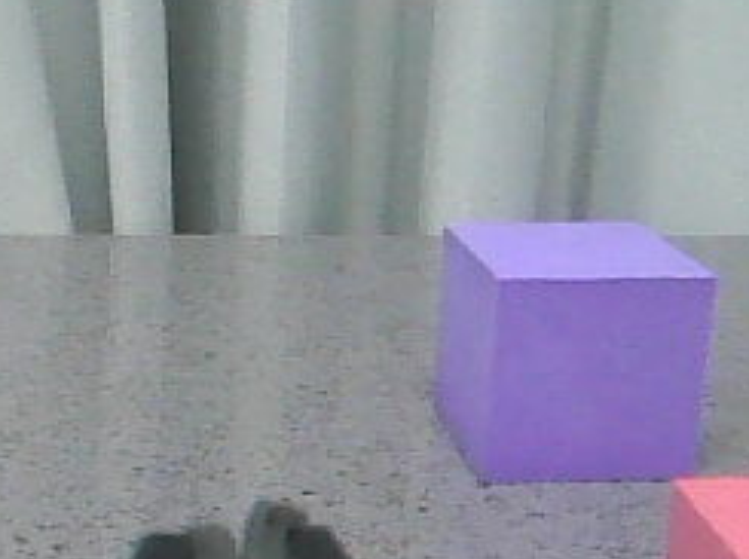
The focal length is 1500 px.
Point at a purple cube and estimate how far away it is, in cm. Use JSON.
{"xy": [573, 319], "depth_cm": 40.5}
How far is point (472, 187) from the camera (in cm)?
68.1
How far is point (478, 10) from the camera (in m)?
0.658
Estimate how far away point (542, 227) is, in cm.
45.6
